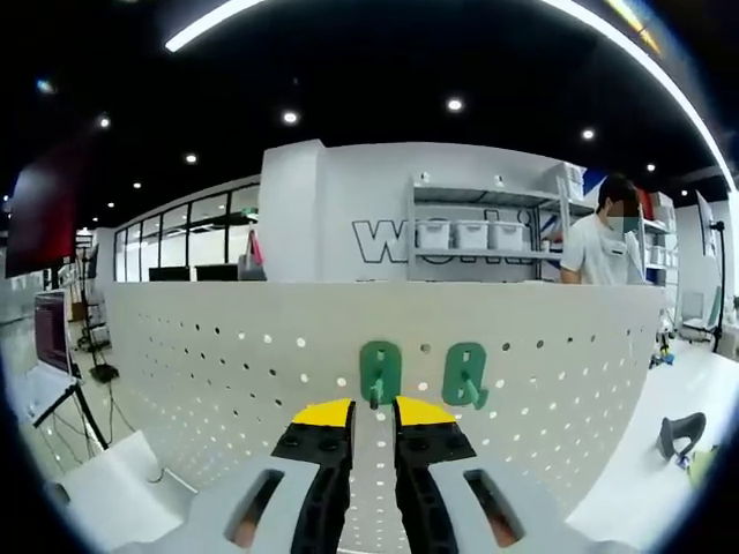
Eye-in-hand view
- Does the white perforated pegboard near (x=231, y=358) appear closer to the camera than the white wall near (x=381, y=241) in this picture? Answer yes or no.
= Yes
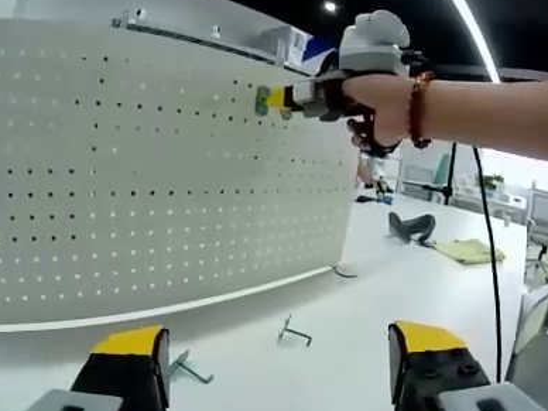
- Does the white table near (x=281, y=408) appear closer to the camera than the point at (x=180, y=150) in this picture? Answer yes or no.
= Yes
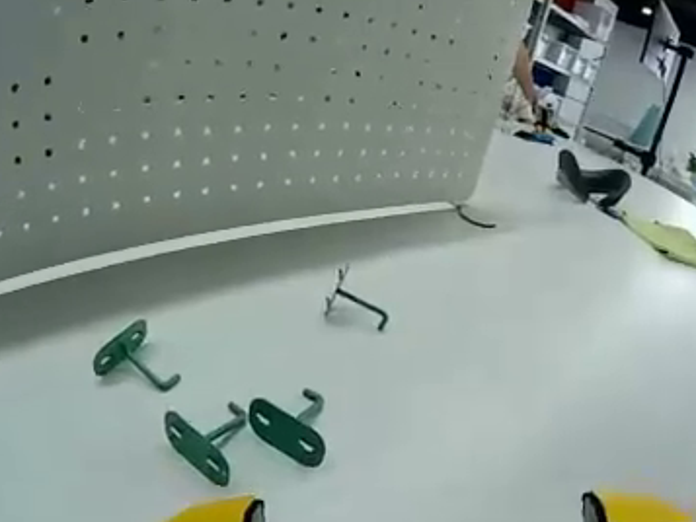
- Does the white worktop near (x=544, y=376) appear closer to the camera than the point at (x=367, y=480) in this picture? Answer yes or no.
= No
